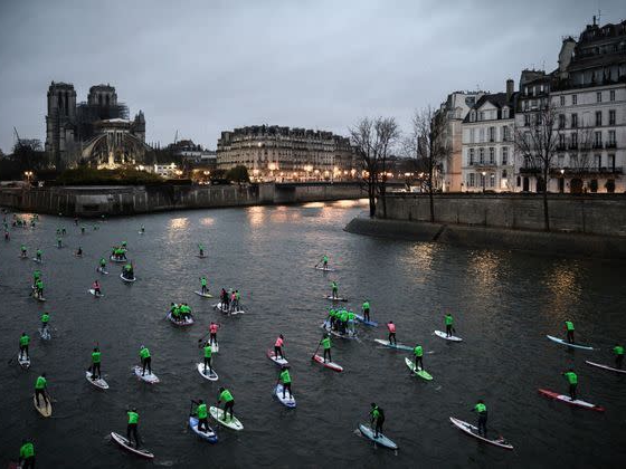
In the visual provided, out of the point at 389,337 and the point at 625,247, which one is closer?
the point at 389,337

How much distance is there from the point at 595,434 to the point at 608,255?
139 feet

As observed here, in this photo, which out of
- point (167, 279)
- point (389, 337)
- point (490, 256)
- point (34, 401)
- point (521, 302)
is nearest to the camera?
point (34, 401)

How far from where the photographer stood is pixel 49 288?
52.0 m

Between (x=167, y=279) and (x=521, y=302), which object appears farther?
(x=167, y=279)

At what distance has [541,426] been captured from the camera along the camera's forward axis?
24.5m

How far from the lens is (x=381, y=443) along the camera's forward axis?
22.8 metres

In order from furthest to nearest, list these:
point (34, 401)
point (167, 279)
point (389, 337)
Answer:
point (167, 279) > point (389, 337) > point (34, 401)

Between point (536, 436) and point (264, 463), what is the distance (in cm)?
1128

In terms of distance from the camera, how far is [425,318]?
40923mm

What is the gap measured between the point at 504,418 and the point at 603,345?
1284 centimetres

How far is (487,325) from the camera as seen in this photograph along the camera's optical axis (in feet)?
129

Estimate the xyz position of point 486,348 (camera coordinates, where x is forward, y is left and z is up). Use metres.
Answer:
(34.27, -10.44, -6.88)

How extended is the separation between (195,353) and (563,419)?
19922 mm

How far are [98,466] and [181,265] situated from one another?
43.4 metres

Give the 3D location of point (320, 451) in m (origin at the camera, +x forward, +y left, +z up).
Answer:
(22.65, -0.29, -8.61)

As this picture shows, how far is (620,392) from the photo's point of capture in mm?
27713

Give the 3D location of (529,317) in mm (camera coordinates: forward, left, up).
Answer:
(41005, -15552, -5989)

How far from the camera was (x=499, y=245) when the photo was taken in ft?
235

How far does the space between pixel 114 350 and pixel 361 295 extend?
71.7 ft

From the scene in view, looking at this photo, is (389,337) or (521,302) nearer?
(389,337)

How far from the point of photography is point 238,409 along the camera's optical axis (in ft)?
85.8

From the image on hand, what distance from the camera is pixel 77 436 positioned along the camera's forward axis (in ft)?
78.2
